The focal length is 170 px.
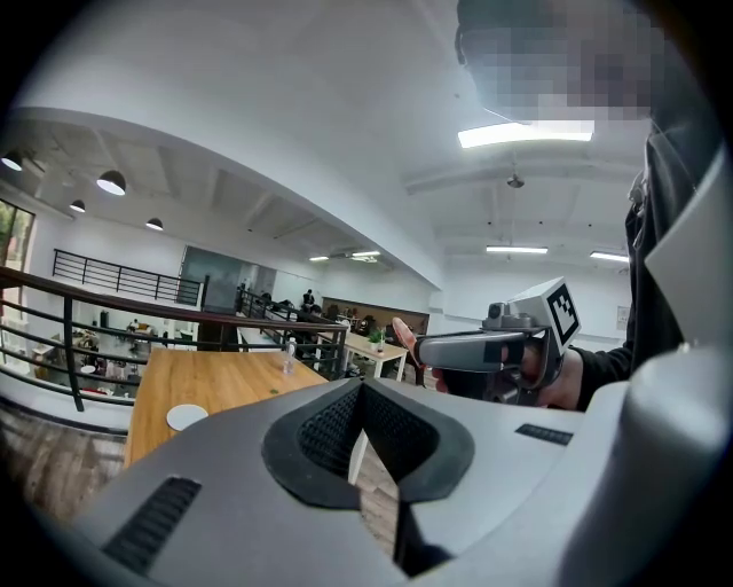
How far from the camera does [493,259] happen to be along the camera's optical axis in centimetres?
343.9

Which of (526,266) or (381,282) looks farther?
(381,282)

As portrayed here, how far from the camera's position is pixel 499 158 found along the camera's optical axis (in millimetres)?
1448

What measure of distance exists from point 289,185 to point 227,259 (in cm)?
521.6

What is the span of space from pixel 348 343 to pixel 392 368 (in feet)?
3.44

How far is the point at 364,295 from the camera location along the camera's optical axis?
541.7 centimetres

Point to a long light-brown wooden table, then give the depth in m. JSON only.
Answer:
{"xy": [218, 385], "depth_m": 0.615}

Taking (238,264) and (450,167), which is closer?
(450,167)

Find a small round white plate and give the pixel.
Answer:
(187, 416)

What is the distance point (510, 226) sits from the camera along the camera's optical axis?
248.6cm

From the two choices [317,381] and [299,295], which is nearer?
[317,381]

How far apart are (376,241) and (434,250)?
6.755 feet

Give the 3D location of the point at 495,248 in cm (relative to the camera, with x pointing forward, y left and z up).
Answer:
(248.5, -221.3, 80.0)

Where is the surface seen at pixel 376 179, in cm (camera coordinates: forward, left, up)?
(191.4, -14.8, 143.4)

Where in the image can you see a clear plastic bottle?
(288, 359)

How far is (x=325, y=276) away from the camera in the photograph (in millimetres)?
6365

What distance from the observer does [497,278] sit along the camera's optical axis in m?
3.34

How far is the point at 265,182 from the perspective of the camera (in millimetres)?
1055

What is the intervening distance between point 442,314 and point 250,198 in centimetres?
548.2

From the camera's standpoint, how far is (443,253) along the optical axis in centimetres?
394.1
